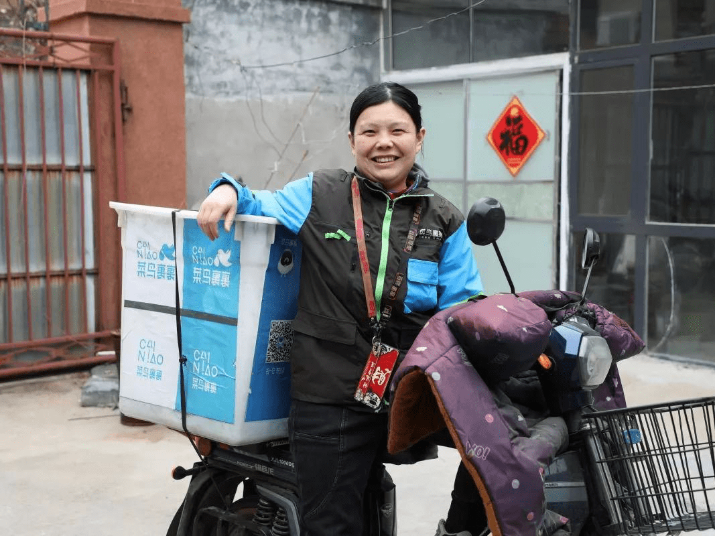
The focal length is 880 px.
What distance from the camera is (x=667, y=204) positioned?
679cm

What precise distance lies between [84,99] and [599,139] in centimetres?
409

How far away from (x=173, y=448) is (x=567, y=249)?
4056mm

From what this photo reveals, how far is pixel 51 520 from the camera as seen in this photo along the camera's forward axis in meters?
4.06

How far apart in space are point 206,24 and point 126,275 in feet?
19.2

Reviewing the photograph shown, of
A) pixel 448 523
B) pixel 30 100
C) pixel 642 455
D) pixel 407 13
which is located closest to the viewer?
pixel 642 455

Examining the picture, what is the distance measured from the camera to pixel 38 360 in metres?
6.41

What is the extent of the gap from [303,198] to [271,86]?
20.6ft

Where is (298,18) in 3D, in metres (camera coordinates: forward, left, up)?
(8.65, 0.58, 2.45)

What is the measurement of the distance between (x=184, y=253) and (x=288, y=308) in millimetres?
343

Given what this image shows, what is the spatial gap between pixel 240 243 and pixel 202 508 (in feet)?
3.21

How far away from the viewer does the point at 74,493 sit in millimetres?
4401

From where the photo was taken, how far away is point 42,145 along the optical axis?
627 cm

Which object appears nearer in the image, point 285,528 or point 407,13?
point 285,528

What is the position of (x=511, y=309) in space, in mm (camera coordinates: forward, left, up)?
(1921, -338, -92)

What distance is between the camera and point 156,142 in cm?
671

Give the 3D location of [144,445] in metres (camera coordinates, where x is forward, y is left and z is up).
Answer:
(5.13, 1.24, -1.03)

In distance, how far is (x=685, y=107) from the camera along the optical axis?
662 centimetres

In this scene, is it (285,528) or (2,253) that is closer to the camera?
(285,528)

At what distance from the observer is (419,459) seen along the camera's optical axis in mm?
2399

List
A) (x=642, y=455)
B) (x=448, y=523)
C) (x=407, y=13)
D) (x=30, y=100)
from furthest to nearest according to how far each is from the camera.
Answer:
(x=407, y=13) > (x=30, y=100) > (x=448, y=523) > (x=642, y=455)

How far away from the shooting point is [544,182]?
25.4 ft

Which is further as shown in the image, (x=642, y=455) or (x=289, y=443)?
(x=289, y=443)
